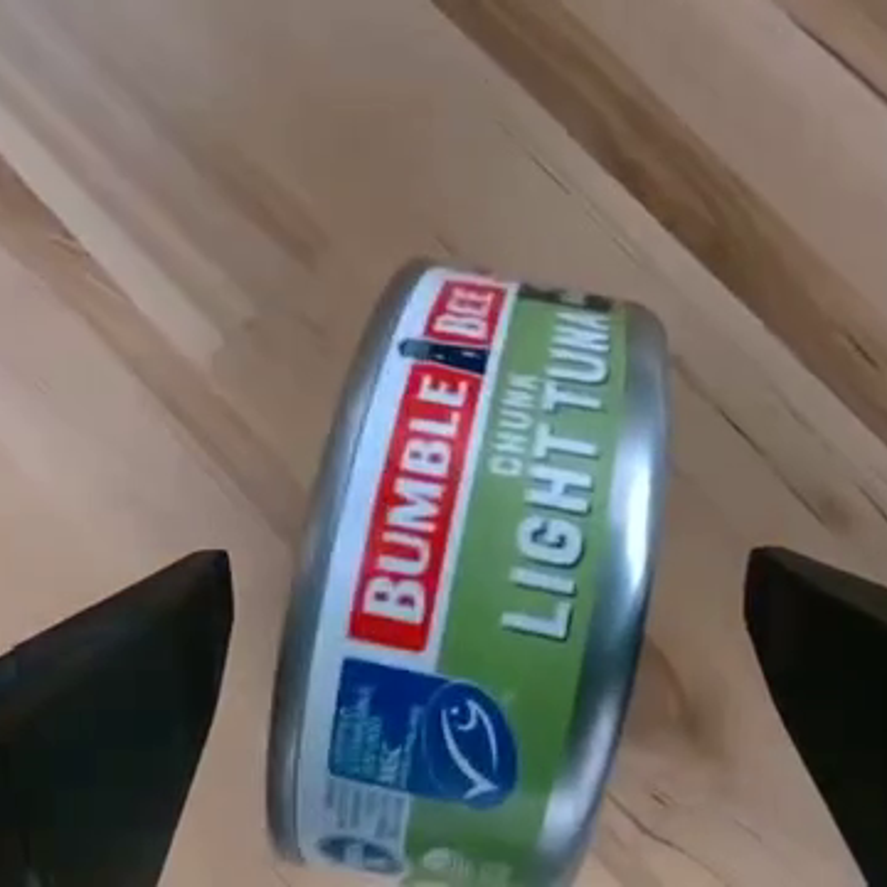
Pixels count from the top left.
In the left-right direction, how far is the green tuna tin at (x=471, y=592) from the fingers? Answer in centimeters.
0.6 cm to the left.
